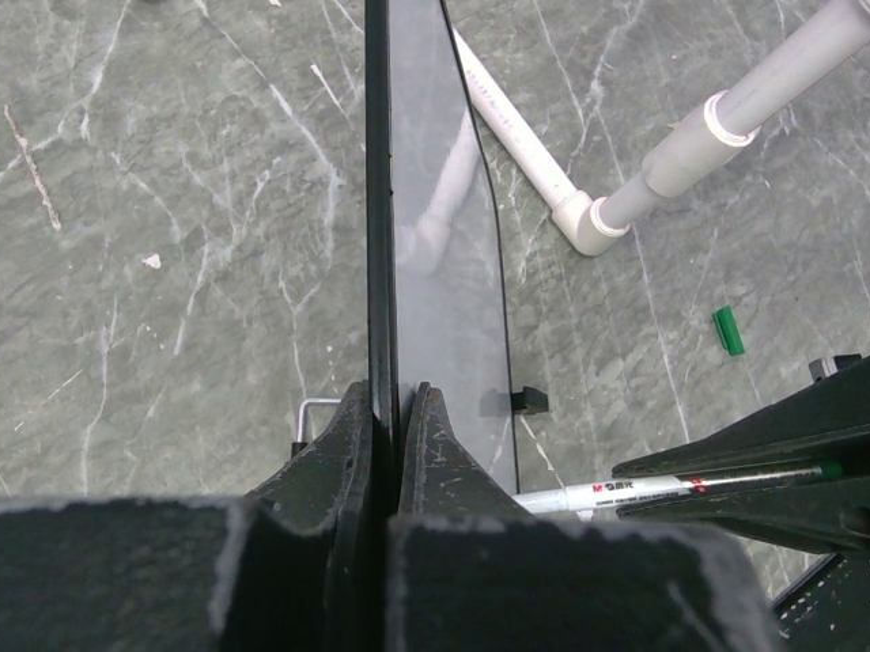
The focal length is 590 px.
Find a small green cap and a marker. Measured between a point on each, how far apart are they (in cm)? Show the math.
Small green cap: pixel (729, 329), depth ≈ 48.5 cm
Marker: pixel (627, 492), depth ≈ 22.0 cm
Difference in the image plane ≈ 18.6 cm
Depth difference = 48.5 - 22.0 = 26.5 cm
Straight-line distance = √(difference in the image plane² + depth difference²) = √(18.6² + 26.5²) = 32.4 cm
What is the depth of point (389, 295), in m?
0.13
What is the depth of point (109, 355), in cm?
38.5
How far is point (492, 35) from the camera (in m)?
0.53
